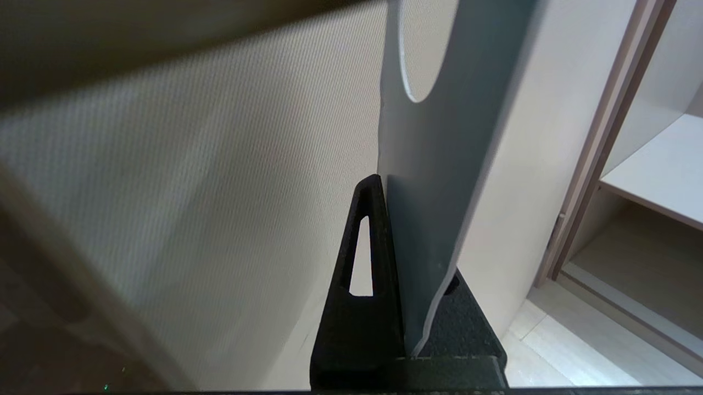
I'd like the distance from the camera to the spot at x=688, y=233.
1.156 m
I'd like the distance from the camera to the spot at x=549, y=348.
0.947 m
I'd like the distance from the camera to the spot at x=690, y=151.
0.911 m
